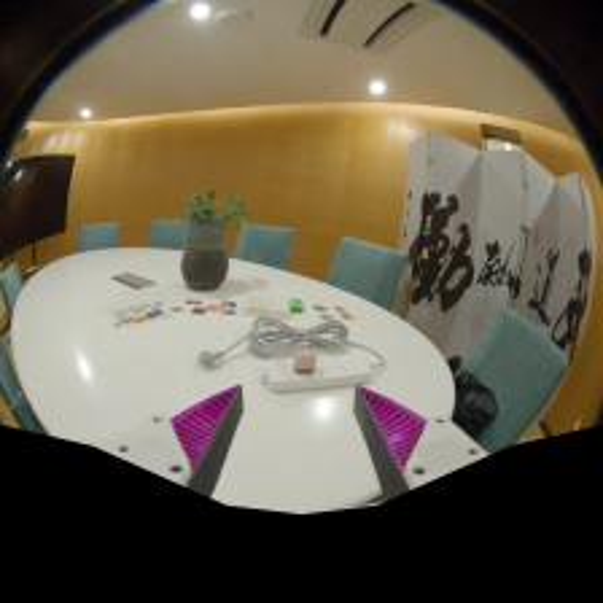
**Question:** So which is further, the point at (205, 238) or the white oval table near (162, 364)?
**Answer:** The point at (205, 238)

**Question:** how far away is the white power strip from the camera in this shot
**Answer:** 44.7 centimetres

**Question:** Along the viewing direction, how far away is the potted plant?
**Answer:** 80.9 centimetres

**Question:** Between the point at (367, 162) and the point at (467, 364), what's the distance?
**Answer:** 239.8 centimetres

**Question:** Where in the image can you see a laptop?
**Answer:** Not visible

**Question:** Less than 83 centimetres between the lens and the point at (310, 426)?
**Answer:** Yes

